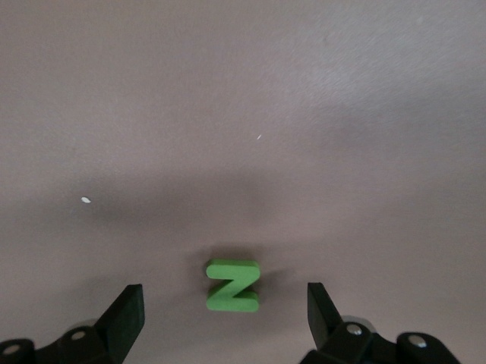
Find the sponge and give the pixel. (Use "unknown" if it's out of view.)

unknown

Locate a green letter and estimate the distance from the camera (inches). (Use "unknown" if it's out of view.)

(x=231, y=285), 7 inches

